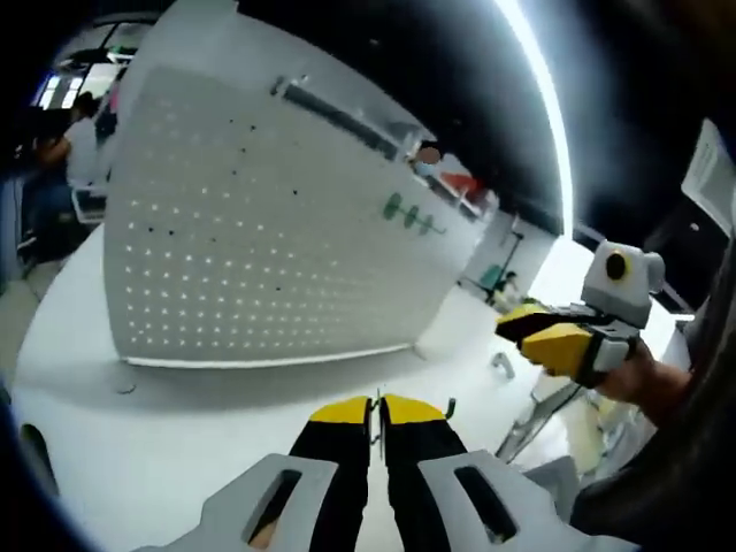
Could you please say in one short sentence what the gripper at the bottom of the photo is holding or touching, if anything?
It seems to have a small, thin hook-like piece between its yellow-tipped jaws.

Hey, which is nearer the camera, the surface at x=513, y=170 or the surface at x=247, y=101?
the surface at x=247, y=101

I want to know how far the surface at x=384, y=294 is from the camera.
approximately 47.2 cm

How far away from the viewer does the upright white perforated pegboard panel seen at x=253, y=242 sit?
approximately 26.3 cm

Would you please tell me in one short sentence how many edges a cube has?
A cube has twelve edges.

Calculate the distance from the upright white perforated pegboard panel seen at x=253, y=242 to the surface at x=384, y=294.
approximately 27.6 cm

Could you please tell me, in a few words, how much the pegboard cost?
Sorry, the photo can't show that.

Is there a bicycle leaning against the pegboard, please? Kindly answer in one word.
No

